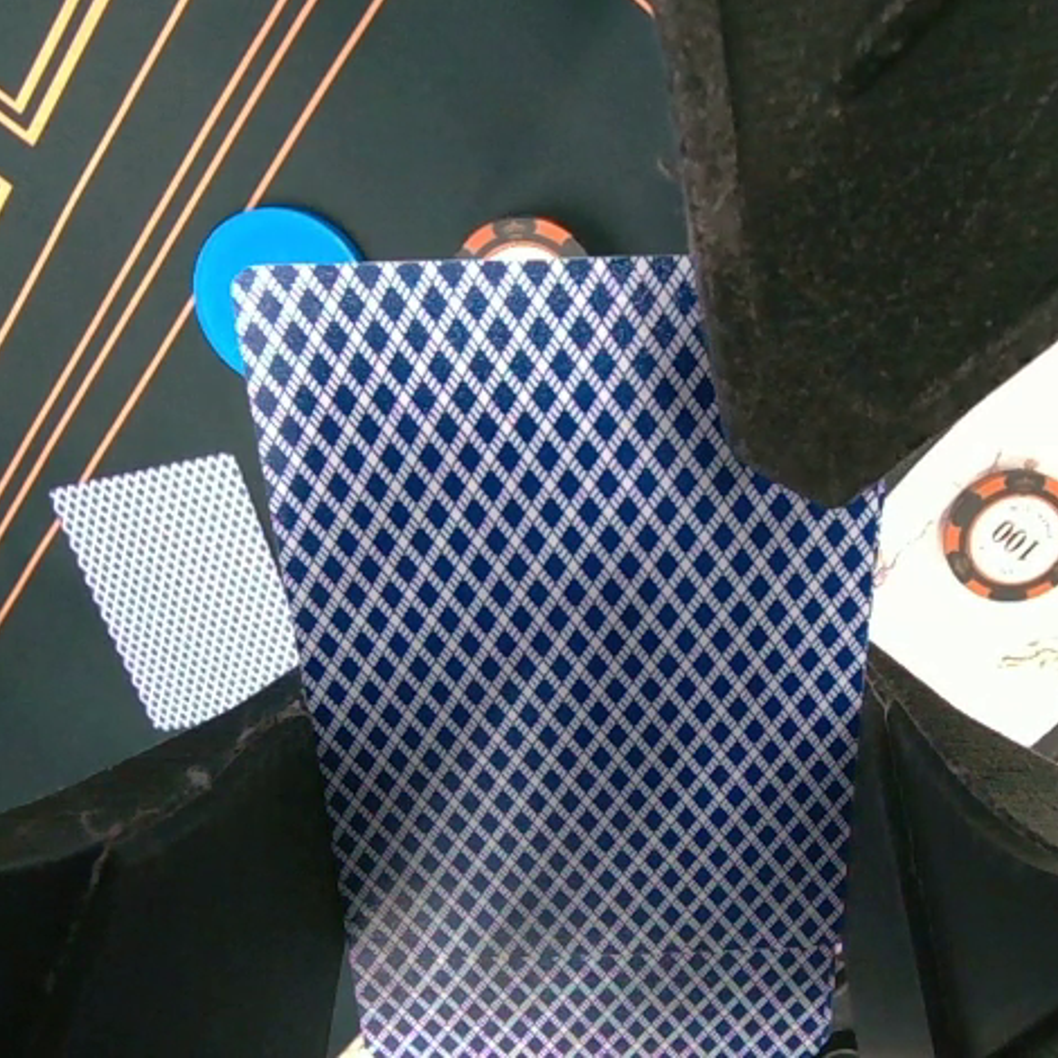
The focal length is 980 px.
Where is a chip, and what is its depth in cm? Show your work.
Location: (1018, 518)
Opposite edges: (1014, 471), (1014, 599)
Span in pixels = 599 − 471 = 128 px
Real span ≈ 3.9 cm
Distance = focal length × real span / span in pixels = 980 × 3.9 / 128 = 29.9 cm
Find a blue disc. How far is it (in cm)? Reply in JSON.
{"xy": [269, 235], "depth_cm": 26.2}
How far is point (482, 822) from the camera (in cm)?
11.6
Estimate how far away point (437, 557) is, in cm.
10.4
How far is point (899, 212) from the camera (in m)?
0.064
